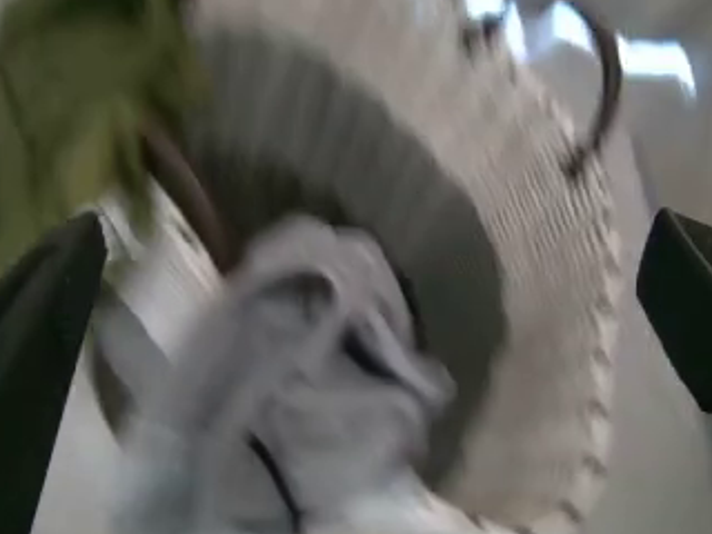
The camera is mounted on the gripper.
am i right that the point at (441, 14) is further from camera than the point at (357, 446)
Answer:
yes
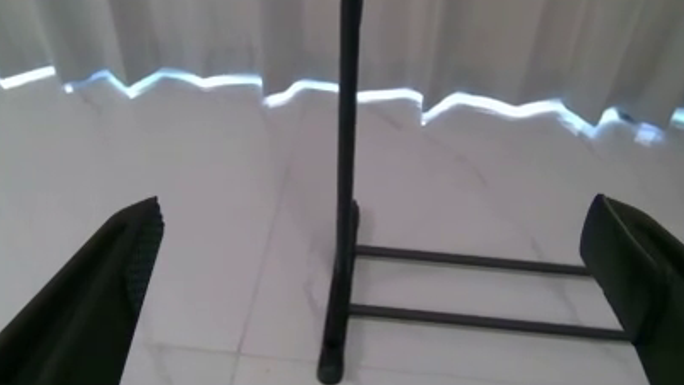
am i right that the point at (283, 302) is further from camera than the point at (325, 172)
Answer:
no
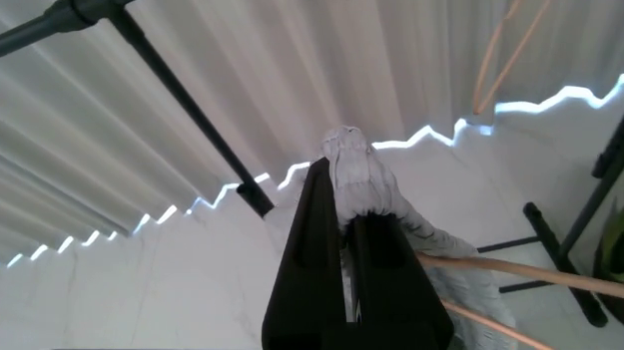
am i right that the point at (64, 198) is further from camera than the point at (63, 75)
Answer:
yes
